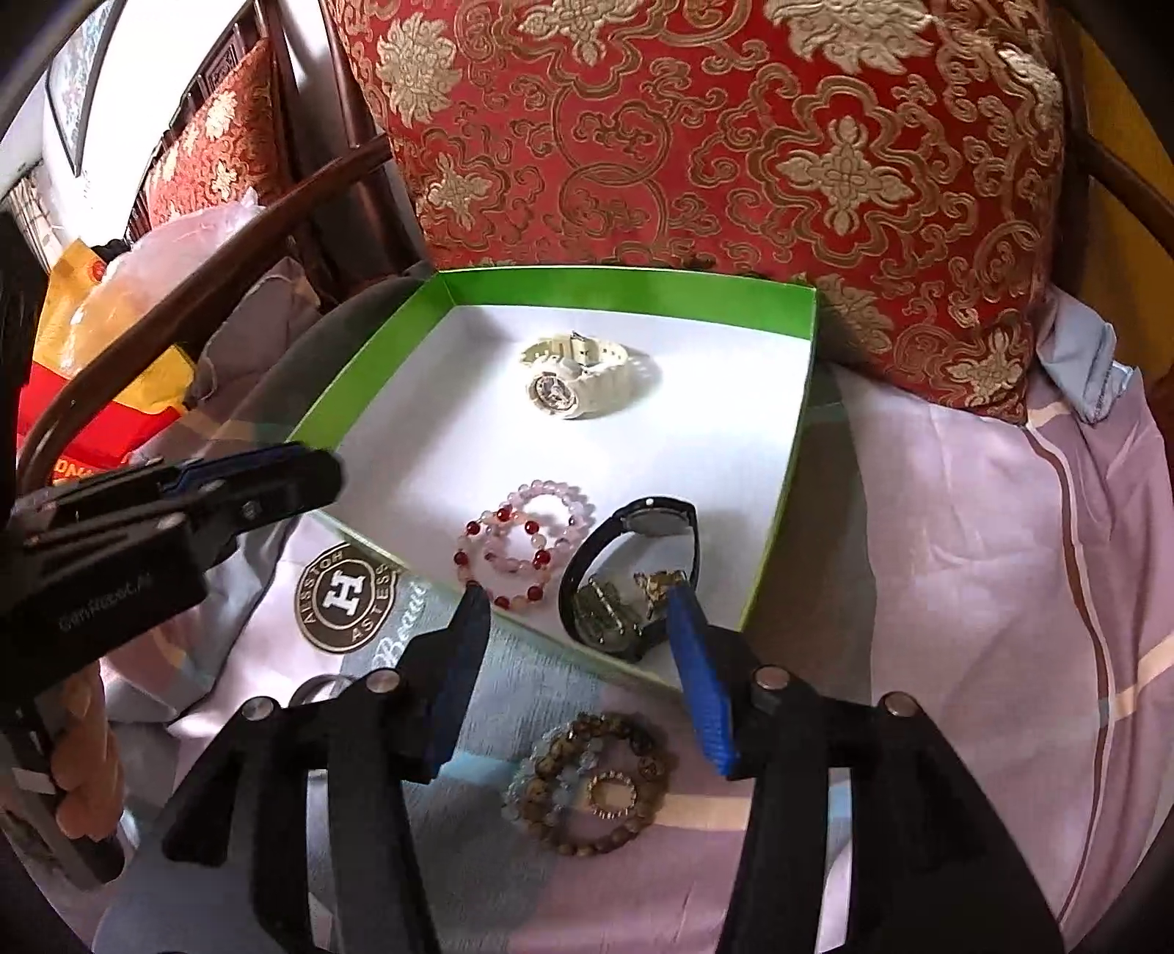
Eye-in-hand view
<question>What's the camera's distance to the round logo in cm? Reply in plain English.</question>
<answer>About 24.1 cm.</answer>
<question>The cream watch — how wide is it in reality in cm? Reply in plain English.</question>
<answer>6.2 cm, roughly.</answer>
